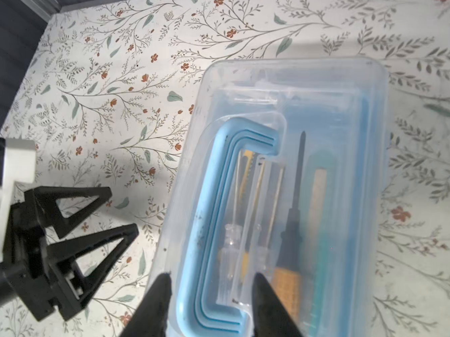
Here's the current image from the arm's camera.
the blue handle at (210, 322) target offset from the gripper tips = Right by 0.0 in, down by 2.1 in and forward by 0.6 in
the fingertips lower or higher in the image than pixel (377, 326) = Higher
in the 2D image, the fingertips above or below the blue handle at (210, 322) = Above
